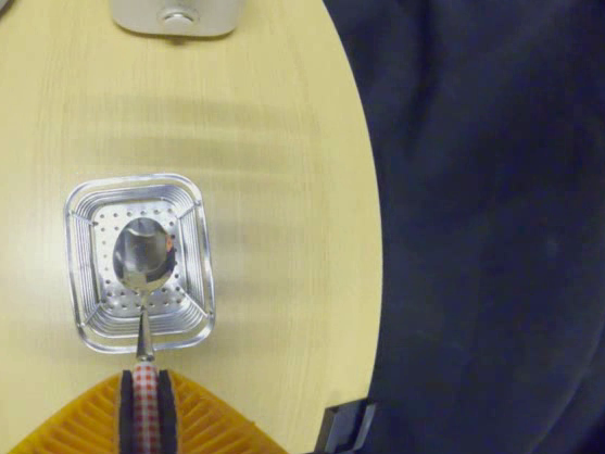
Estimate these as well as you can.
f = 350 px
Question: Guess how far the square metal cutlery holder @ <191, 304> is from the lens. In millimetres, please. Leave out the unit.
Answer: 265

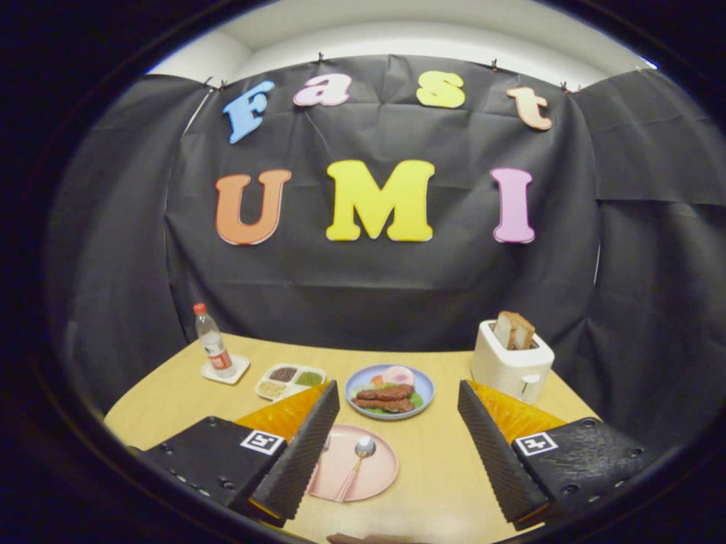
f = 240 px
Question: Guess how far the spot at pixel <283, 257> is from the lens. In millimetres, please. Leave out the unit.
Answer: 805

